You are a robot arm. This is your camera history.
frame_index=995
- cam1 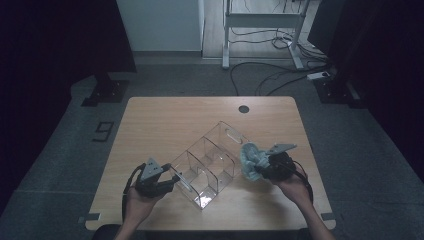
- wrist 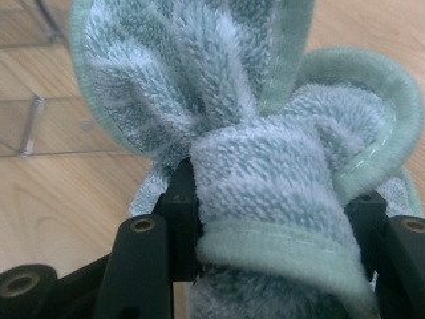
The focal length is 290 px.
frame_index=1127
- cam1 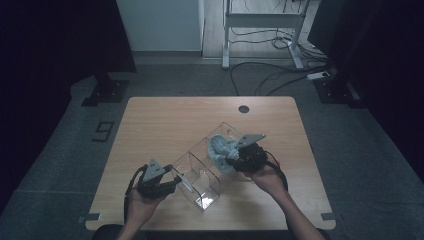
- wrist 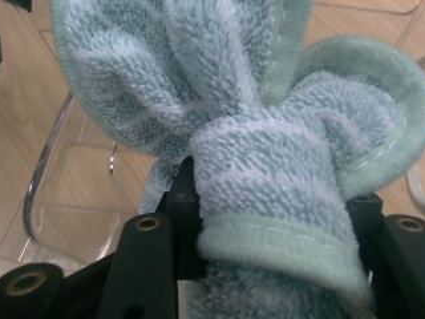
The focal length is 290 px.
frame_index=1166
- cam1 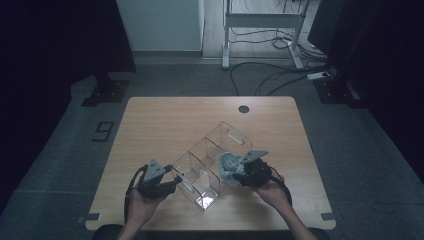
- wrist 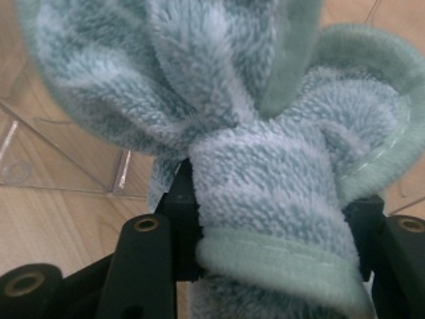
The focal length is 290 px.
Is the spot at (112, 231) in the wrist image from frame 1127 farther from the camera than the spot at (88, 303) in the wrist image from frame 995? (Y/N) Y.
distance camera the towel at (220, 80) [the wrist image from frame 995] 7.5 cm.
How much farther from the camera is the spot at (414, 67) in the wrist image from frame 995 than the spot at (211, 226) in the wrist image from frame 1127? 14.0 cm.
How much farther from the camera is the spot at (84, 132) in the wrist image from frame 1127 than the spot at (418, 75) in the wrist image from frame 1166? 19.8 cm.
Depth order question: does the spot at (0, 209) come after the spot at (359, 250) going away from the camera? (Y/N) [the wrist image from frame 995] Y.
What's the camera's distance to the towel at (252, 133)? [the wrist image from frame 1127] 7.0 cm.
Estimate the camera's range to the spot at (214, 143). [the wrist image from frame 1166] 7.3 cm.
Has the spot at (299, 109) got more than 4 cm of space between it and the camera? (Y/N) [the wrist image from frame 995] Y.
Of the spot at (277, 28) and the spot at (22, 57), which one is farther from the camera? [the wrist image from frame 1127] The spot at (22, 57).
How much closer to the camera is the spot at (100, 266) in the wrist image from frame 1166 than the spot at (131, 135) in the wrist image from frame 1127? 2.5 cm.
